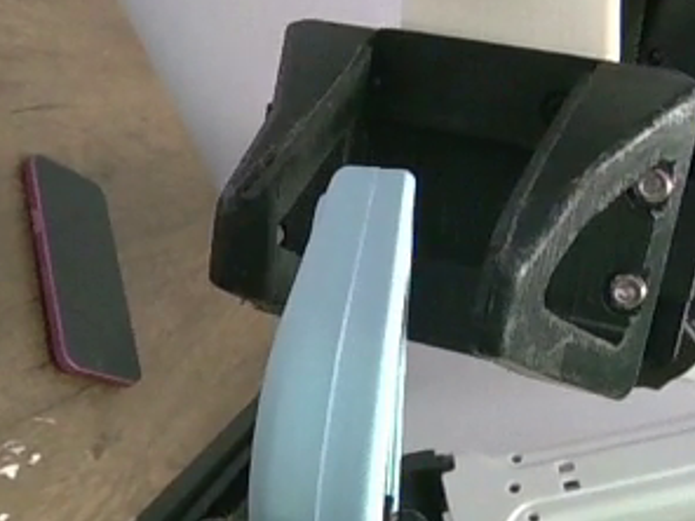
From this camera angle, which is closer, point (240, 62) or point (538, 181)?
point (538, 181)

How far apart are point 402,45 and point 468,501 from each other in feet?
1.168

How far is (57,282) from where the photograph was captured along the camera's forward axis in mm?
524

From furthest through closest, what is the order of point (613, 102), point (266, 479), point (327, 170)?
point (327, 170) → point (613, 102) → point (266, 479)

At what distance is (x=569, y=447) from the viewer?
0.511 m

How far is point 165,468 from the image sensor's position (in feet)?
1.835

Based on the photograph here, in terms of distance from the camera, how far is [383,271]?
0.096 meters

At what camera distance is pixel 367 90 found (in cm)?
20.0

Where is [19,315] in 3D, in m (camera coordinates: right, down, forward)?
(-0.180, 0.030, 0.496)

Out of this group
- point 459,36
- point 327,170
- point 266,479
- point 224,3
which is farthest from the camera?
point 224,3

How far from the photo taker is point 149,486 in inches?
21.14

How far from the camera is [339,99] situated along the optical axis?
0.181m

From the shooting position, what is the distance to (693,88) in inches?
6.82

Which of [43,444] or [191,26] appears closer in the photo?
[43,444]

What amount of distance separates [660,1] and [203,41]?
615 mm

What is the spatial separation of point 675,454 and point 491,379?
0.343 m

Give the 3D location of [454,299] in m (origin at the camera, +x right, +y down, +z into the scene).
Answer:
(0.023, 0.008, 0.204)

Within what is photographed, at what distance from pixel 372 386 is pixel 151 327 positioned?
1.784ft

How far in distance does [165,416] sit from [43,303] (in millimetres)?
114

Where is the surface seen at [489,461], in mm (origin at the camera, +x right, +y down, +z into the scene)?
(77, 110, 512)

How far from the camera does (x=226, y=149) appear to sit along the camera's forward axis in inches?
33.02

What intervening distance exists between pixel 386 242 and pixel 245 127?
2.451ft

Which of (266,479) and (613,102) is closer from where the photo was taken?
(266,479)
